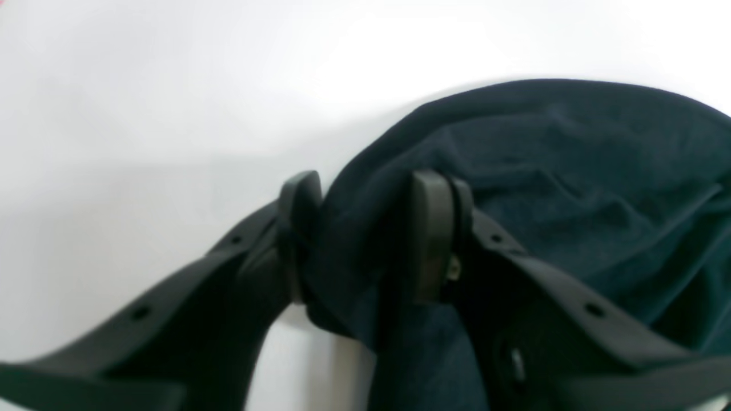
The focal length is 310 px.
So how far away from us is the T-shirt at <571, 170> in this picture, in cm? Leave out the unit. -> 13.8
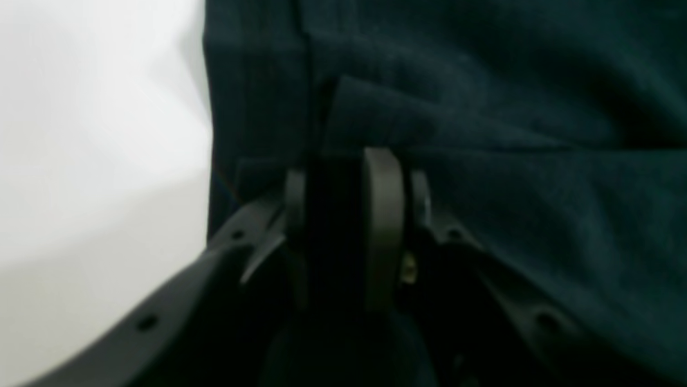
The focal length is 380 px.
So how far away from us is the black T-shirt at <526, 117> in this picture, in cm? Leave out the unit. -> 12.9
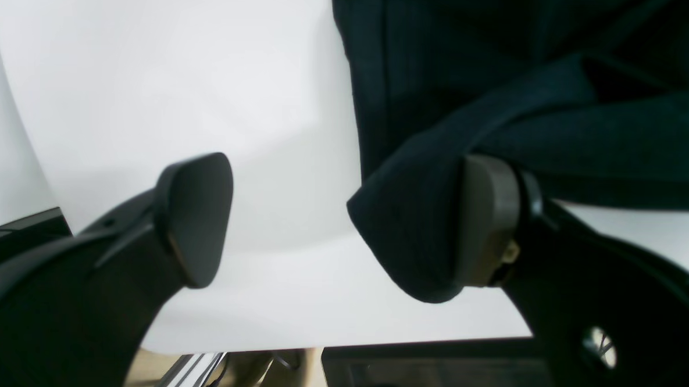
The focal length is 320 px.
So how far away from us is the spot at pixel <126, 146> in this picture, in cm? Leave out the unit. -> 25.2
